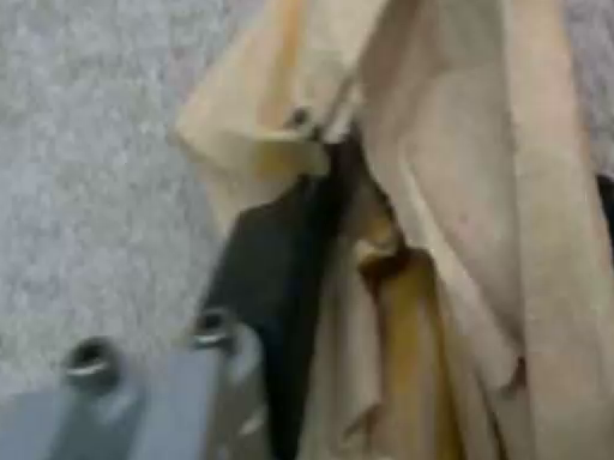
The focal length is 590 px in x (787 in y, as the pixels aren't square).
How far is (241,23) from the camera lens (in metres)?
0.142

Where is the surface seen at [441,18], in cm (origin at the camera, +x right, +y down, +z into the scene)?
(2.7, -3.2, 11.5)

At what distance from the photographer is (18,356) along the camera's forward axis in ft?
0.461

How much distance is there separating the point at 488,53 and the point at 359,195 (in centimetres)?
3.4

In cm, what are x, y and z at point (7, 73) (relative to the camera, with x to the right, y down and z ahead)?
(-7.1, -2.8, 15.2)

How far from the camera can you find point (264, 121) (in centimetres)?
11.9

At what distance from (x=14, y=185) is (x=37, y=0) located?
0.035 m

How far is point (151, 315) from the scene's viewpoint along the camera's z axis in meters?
0.134

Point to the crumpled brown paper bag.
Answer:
(447,175)

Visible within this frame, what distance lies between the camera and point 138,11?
0.147 m

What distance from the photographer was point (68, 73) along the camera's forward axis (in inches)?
5.85

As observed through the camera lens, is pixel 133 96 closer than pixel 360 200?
No

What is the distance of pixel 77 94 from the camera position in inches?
5.80

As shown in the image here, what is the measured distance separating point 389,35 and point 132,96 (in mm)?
64

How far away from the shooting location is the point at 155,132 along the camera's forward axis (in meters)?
0.142

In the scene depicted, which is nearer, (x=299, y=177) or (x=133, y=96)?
(x=299, y=177)
